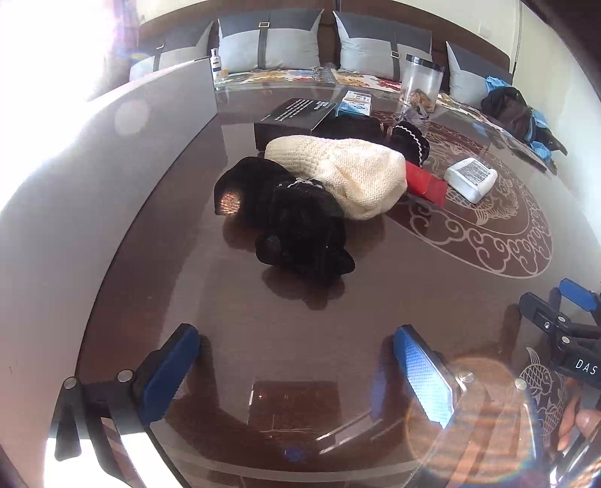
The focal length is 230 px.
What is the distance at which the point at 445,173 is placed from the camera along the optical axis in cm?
19.4

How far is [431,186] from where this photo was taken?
0.158 m

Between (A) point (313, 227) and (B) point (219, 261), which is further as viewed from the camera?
(B) point (219, 261)

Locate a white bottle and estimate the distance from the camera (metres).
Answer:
(470, 178), 0.178 metres

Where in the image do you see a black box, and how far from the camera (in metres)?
[289, 120], 0.188 metres

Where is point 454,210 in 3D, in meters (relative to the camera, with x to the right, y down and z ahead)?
(0.147, -0.046, 0.173)

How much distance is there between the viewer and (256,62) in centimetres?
83.5

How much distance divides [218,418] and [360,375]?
2.92 inches

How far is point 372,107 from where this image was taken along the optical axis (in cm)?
32.3

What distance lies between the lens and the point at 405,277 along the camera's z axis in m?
0.135

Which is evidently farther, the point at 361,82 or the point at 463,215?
the point at 361,82

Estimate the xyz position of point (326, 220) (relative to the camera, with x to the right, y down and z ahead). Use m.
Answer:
(0.015, -0.019, 0.110)

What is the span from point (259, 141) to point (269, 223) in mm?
131

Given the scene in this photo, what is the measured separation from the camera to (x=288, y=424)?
90 mm

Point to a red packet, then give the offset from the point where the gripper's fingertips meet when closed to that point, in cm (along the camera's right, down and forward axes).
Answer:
(428, 186), offset (10.8, -9.4, 2.6)

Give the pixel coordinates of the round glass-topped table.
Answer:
(376, 300)

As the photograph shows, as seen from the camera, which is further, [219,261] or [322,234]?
[219,261]

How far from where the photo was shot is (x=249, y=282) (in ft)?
0.438

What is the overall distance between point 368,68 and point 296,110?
1088 mm

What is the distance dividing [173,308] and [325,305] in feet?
0.294

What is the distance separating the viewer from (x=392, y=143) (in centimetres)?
18.9
